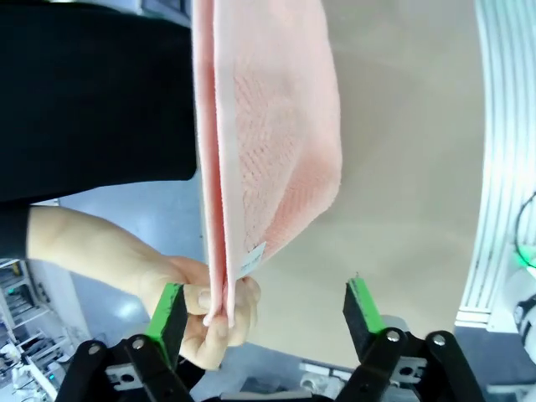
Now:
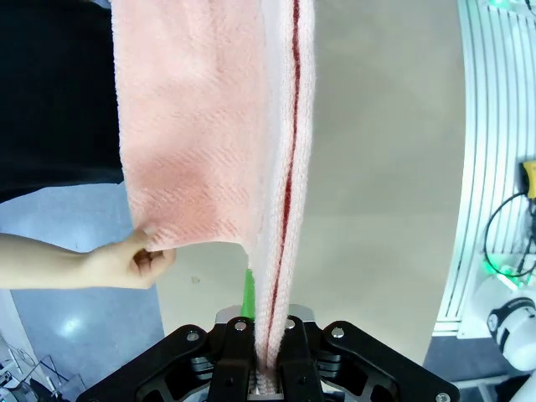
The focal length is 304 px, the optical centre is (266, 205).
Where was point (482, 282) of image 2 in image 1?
[513, 274]
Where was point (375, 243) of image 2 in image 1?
[400, 224]
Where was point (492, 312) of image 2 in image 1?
[519, 304]
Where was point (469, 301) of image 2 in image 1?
[499, 293]
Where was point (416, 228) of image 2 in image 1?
[439, 211]
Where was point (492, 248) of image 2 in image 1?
[524, 239]
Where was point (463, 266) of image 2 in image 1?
[494, 257]
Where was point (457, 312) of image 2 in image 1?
[488, 304]
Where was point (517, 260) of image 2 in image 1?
out of view
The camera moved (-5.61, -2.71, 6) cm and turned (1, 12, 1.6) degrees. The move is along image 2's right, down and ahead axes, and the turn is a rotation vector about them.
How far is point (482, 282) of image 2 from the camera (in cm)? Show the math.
Match in image 1: (513, 274)
Lens distortion: too large to triangulate
Depth ≈ 58.9 cm
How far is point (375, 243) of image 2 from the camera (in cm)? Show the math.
Match in image 1: (400, 224)
Lens distortion: too large to triangulate
Depth ≈ 50.5 cm
